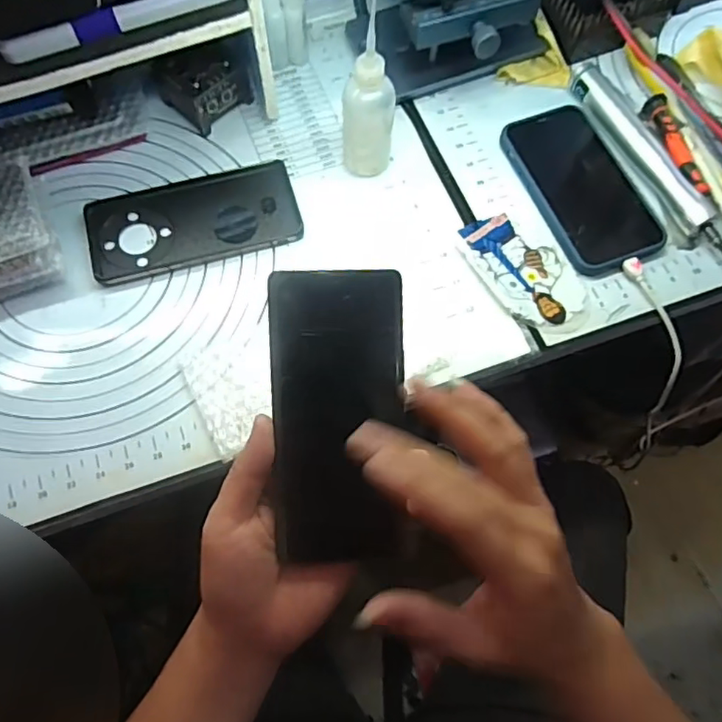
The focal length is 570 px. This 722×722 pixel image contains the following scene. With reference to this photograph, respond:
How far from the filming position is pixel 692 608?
101.1 centimetres

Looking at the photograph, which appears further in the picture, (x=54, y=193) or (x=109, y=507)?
(x=54, y=193)

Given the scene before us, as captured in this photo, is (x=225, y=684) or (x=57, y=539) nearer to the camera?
(x=225, y=684)

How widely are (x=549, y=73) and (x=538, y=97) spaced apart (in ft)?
0.09

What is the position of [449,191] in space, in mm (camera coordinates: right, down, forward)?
(69, -133, 477)

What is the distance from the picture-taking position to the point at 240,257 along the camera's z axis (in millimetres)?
452

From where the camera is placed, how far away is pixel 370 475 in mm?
245

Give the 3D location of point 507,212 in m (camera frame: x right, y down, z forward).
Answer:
(0.114, -0.115, 0.470)

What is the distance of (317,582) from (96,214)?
336mm

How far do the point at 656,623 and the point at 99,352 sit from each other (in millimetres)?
1064

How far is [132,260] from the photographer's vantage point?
0.45m

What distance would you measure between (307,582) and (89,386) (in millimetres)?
218

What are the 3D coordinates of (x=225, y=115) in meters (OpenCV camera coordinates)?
(-0.118, -0.207, 0.509)

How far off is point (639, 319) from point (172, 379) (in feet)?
1.12

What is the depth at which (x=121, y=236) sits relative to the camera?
0.46 metres

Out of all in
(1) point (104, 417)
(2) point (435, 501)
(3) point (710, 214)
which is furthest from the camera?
(3) point (710, 214)

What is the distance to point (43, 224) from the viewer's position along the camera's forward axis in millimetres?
418

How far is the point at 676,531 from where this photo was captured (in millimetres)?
1060

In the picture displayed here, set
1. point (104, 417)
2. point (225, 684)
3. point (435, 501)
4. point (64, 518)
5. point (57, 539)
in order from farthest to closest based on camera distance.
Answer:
1. point (57, 539)
2. point (104, 417)
3. point (64, 518)
4. point (225, 684)
5. point (435, 501)

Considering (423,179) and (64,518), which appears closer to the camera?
(64,518)

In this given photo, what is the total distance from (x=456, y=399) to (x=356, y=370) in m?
0.06

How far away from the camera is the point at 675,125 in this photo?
1.611 feet

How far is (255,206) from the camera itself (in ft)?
1.54
